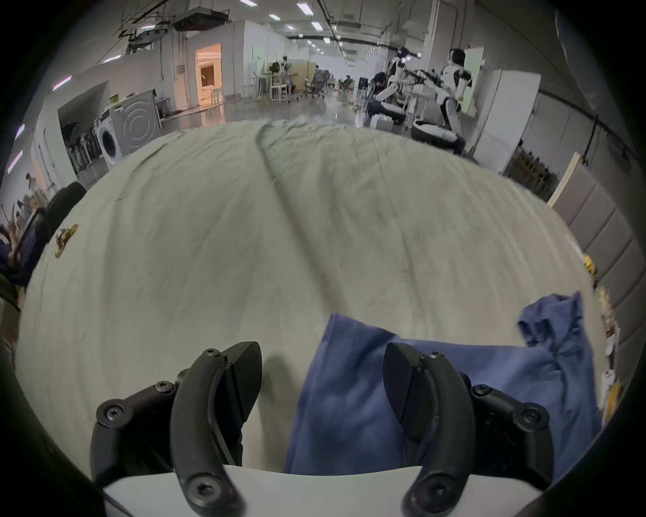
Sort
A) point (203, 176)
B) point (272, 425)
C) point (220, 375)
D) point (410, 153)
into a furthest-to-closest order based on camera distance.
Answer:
point (410, 153), point (203, 176), point (272, 425), point (220, 375)

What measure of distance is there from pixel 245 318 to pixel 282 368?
0.044 metres

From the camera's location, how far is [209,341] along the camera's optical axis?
0.365ft

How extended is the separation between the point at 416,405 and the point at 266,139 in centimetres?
46.1

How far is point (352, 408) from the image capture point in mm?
92

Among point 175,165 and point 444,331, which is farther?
point 175,165

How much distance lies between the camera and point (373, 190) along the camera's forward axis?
244mm

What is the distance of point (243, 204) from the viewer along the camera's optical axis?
202mm

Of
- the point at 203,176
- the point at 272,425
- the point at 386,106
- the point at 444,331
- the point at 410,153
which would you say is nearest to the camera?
the point at 272,425

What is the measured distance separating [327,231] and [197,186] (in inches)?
8.01

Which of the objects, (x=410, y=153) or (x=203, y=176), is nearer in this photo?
(x=203, y=176)

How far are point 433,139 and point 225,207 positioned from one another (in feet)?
8.208

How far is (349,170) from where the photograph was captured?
27.3 cm

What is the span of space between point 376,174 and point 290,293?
237 mm

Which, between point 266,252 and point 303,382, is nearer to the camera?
point 303,382

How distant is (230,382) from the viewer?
6.8 centimetres

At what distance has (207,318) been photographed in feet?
0.397

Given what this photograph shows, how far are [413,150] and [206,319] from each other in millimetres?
529

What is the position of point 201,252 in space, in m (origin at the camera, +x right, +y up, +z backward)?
(-0.114, 0.007, -0.157)

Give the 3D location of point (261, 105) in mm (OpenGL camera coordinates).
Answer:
(-1419, 3598, -3365)

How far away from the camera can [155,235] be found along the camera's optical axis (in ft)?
0.539

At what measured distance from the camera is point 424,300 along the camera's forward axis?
5.75 inches

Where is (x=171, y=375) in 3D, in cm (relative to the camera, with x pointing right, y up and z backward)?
(-10.7, -8.2, -9.0)
